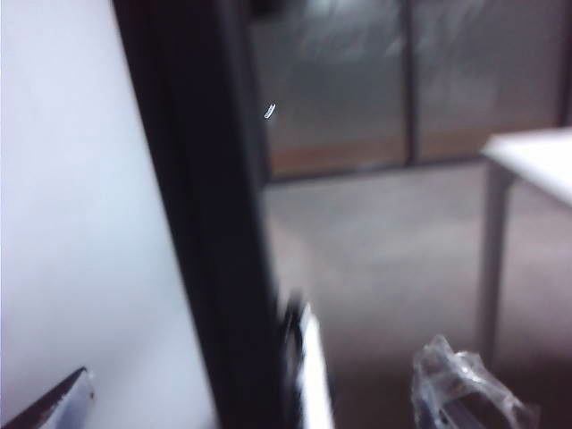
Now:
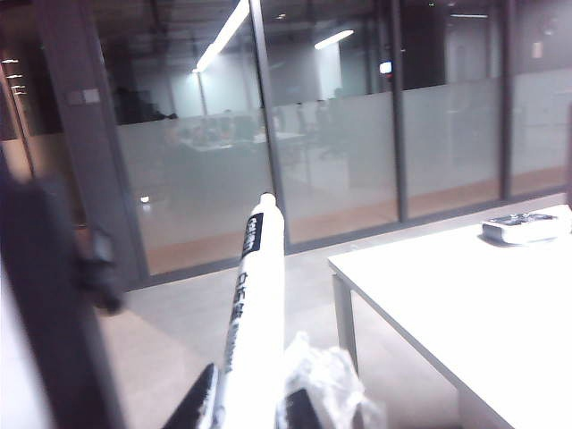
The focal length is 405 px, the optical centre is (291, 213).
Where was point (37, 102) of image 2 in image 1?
out of view
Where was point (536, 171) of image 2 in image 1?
out of view
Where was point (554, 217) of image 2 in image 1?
out of view
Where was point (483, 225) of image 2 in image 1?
out of view
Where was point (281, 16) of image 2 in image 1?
out of view
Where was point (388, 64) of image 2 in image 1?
out of view
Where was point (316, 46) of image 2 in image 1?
out of view
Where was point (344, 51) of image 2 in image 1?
out of view
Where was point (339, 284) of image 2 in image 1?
[493, 176]
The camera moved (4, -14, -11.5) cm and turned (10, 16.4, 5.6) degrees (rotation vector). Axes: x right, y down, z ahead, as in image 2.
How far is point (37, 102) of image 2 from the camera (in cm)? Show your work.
Same point in image 1: out of view, so can't triangulate
Depth by eye: about 236.0 cm
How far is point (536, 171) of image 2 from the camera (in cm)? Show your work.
Same point in image 1: out of view, so can't triangulate
Depth by eye: about 363.0 cm
